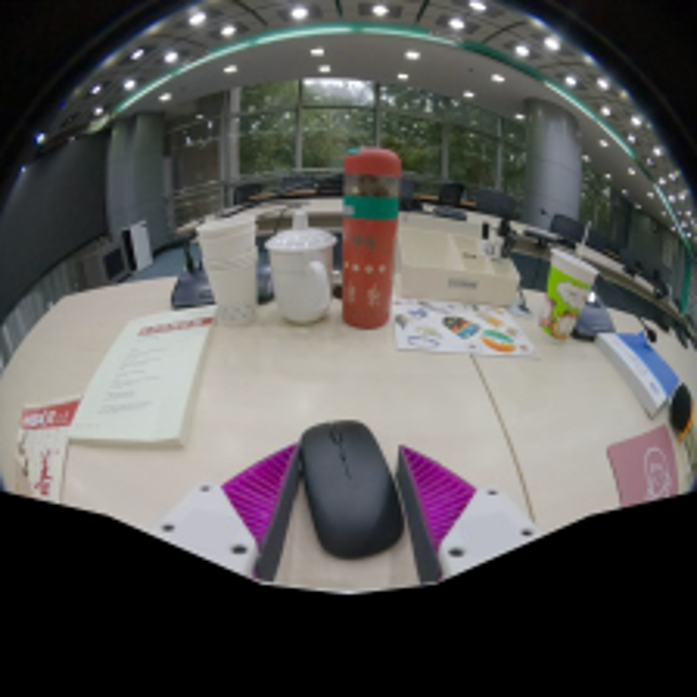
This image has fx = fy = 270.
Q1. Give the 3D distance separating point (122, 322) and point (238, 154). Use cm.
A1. About 514.1 cm.

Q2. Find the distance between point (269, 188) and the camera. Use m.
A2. About 4.185 m.

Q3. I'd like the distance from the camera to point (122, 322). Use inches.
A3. About 14.8 in.

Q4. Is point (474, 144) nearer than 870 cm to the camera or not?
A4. Yes.

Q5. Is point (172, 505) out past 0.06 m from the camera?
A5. Yes.

